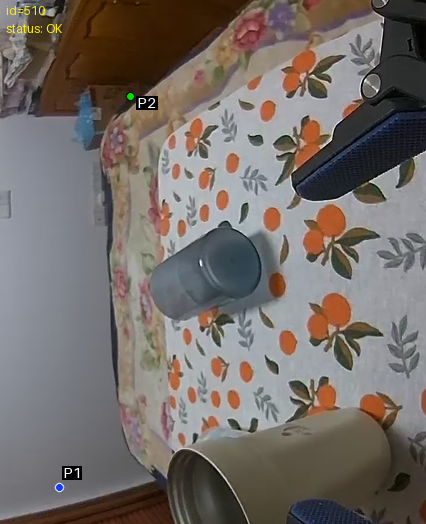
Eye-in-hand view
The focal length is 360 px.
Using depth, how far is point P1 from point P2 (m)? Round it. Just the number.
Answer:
2.5
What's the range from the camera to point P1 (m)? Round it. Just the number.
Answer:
1.9
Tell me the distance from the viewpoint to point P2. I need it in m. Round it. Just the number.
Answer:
1.8
